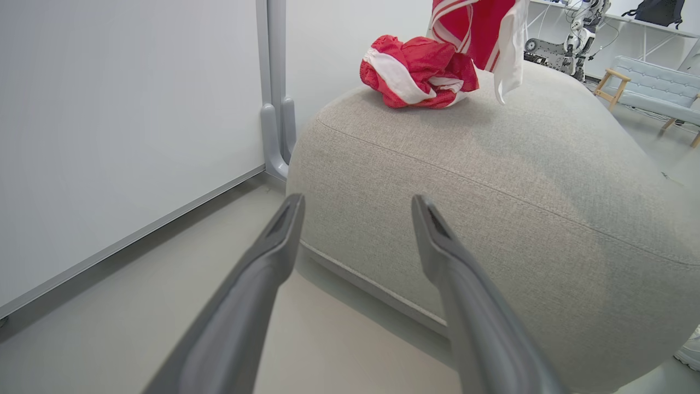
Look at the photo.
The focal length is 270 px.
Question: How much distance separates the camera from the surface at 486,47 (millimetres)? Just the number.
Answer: 356

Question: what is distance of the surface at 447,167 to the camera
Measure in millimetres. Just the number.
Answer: 323

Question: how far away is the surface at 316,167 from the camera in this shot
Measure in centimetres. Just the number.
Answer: 39

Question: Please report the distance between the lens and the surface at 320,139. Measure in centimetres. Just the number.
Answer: 39

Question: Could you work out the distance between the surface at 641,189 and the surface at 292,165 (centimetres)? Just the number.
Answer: 46

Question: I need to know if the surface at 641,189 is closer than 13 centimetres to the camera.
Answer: Nope

